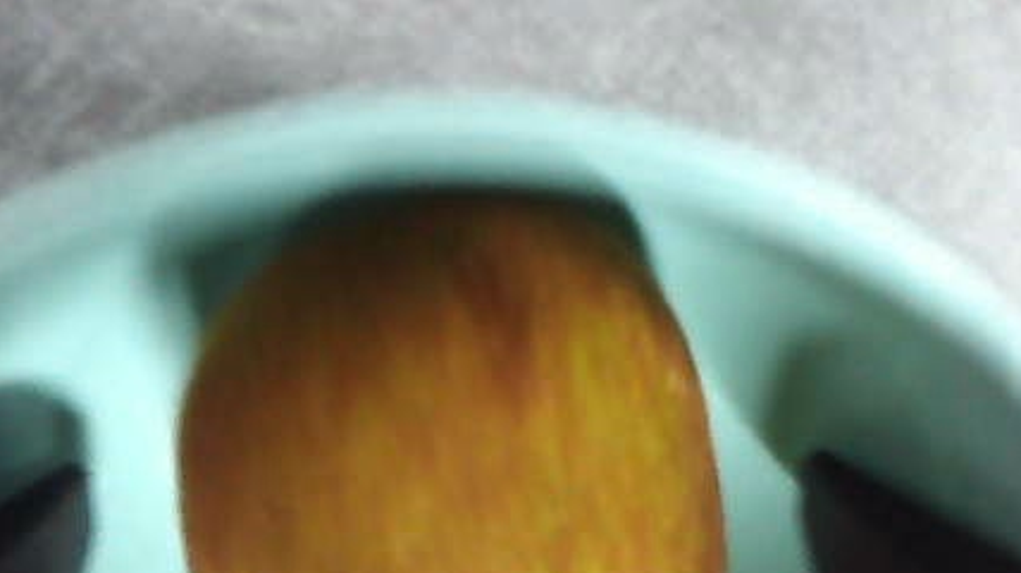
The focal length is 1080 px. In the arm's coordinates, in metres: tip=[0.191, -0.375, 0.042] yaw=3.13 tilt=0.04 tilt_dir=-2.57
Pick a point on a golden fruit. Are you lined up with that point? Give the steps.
Golden fruit: at (456, 495)
Spot straight below the gripper: (461, 488)
Offset right in the picture: about -0.001 m
Offset up in the picture: about 0.017 m
Picture right, in the arm's axes = (cos(yaw), sin(yaw)) = (cos(3.13), sin(3.13)) = (-1.000, 0.012)
Picture up, in the arm's axes = (-sin(yaw), cos(yaw)) = (-0.012, -1.000)
Move = offset right * picture right + offset up * picture up = -0.001 * (-1.000, 0.012) + 0.017 * (-0.012, -1.000) = (0.001, -0.017) m
Goal = tip + move = (0.191, -0.375) + (0.001, -0.017) = (0.192, -0.392) m
Length of the move = sqrt(0.001^2 + (-0.017)^2) = 0.017 m
Lined up (within 0.02 m)? 0.017 < 0.02, so yes
